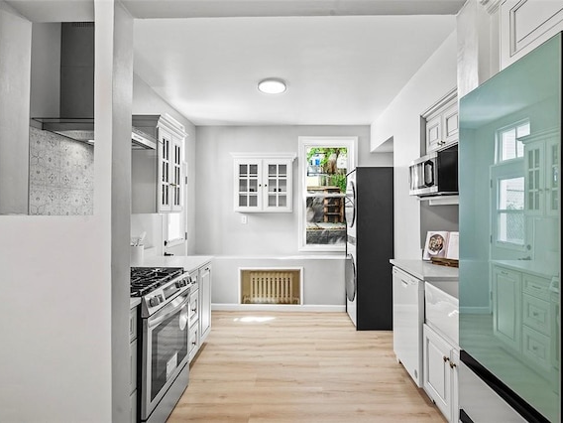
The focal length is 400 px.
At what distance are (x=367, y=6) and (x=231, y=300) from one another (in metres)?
4.68

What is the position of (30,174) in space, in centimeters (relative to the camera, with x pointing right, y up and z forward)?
(-145, 21, 236)

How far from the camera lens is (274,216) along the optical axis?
6.00m

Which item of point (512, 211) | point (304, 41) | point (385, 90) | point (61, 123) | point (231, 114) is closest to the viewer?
point (512, 211)

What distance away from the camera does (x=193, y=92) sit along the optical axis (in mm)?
4382

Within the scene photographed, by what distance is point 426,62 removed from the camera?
3405 millimetres

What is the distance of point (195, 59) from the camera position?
3.41 m

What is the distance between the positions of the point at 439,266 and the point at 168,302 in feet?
6.89

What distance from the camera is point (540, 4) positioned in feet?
3.85

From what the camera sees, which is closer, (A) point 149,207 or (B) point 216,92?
(A) point 149,207

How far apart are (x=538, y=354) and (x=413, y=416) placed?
205 cm

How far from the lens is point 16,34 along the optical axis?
5.43 ft

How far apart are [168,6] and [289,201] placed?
4313 millimetres

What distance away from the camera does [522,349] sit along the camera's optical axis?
992 millimetres

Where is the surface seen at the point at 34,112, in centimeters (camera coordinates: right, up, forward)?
(-149, 60, 247)

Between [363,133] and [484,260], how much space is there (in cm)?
493

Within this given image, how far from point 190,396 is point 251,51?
270cm

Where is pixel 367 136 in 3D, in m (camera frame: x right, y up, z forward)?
(1.27, 1.10, 5.91)

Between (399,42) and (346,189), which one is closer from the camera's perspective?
(399,42)

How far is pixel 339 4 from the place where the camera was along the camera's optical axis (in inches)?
60.6

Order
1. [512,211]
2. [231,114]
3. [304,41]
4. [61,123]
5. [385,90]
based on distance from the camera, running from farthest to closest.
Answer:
[231,114] → [385,90] → [304,41] → [61,123] → [512,211]

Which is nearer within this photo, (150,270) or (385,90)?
(150,270)

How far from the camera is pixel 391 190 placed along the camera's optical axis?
459 centimetres
